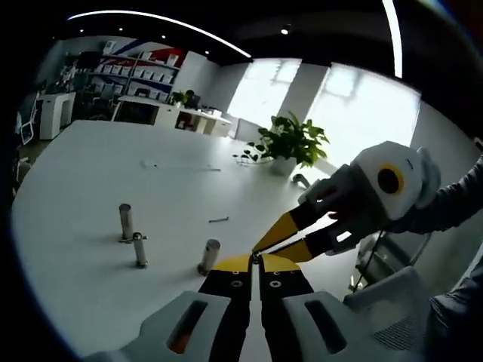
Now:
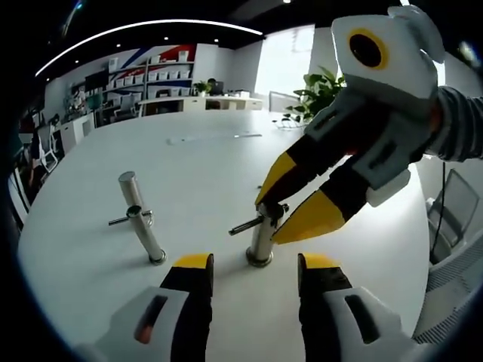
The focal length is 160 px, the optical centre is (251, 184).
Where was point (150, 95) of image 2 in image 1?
[130, 91]
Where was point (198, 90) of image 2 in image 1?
[174, 100]
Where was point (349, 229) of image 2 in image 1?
hidden
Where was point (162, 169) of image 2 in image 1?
[139, 193]
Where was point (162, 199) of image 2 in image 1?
[141, 220]
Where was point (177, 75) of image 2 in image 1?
[160, 78]
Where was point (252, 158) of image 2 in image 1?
[209, 194]
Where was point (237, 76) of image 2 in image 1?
[214, 93]
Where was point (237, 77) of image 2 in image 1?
[214, 94]
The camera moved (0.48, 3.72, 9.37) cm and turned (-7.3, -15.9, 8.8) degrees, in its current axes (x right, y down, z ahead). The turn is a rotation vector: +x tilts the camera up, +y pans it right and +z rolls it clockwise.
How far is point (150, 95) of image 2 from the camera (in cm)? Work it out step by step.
In image 1: (130, 91)
Lens distortion: too large to triangulate
Estimated depth ≈ 340.9 cm
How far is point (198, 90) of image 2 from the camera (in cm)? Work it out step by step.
In image 1: (174, 100)
Lens distortion: too large to triangulate
Estimated depth ≈ 264.7 cm
